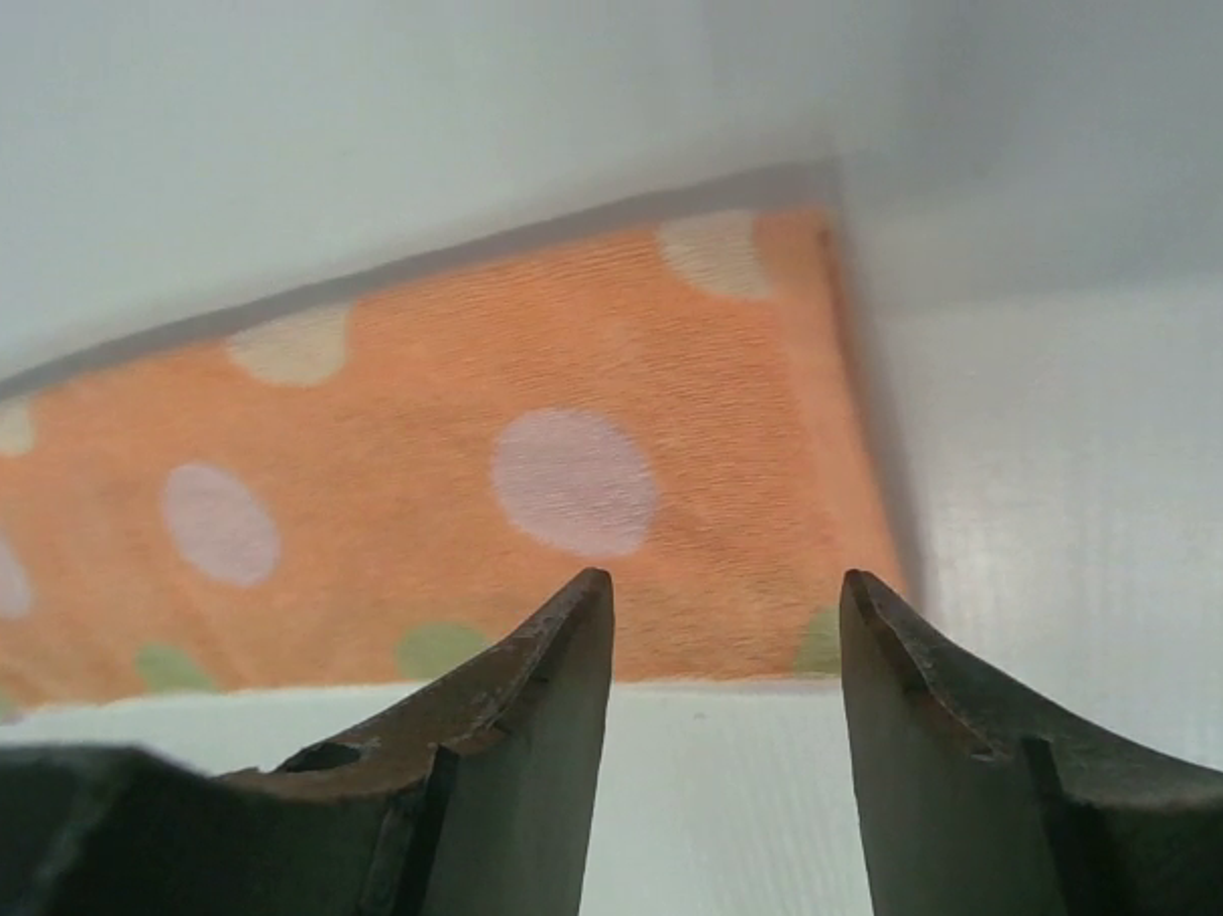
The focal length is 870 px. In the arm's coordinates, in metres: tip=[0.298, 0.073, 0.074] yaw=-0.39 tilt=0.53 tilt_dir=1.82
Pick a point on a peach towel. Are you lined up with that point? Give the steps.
Peach towel: at (291, 503)
Where the gripper would land: (815, 444)
Gap right in the image ≈ -0.162 m
Gap up in the image ≈ -0.043 m
Image right, in the arm's axes = (cos(yaw), sin(yaw)) = (cos(-0.39), sin(-0.39)) = (0.925, -0.380)
Image up, in the arm's axes = (-sin(yaw), cos(yaw)) = (0.380, 0.925)
Move = gap right × image right + gap up × image up = -0.162 × (0.925, -0.380) + (-0.043) × (0.380, 0.925) = (-0.166, 0.022) m
New position = tip + move = (0.298, 0.073) + (-0.166, 0.022) = (0.132, 0.095) m
Length of the move = √((-0.166)² + 0.022²) = 0.167 m
Lined up (within 0.02 m)? 0.167 ≥ 0.02, so no
